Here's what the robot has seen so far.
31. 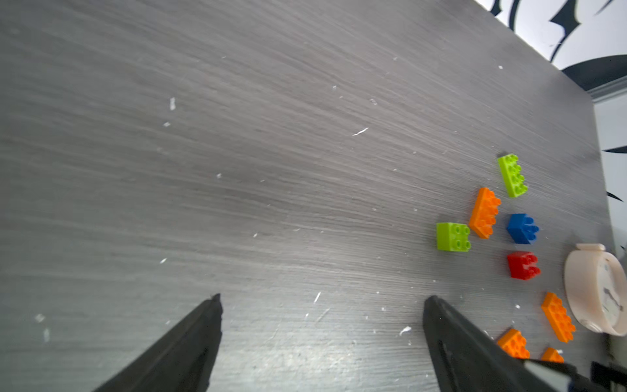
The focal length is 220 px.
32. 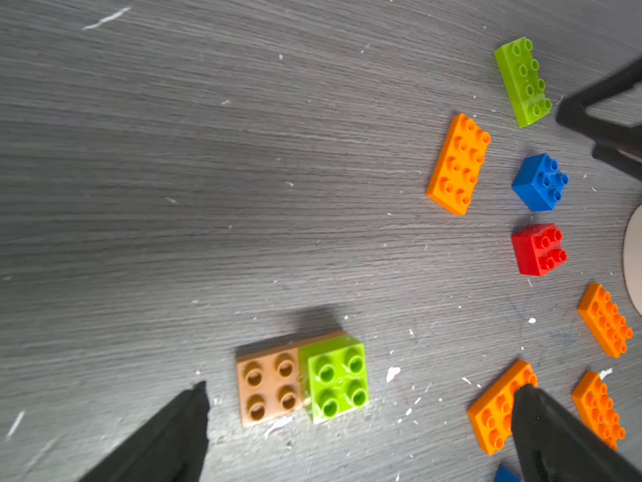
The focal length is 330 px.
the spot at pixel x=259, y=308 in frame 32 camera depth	7.5 inches
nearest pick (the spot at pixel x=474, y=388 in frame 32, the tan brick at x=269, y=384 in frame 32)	The tan brick at x=269, y=384 in frame 32
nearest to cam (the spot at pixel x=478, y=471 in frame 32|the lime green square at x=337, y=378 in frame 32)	The lime green square at x=337, y=378 in frame 32
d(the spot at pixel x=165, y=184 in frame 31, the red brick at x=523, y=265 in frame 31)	17.8 inches
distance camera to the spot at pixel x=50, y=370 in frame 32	6.3 inches
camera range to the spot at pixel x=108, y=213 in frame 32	6.6 inches
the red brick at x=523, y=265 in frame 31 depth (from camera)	12.3 inches
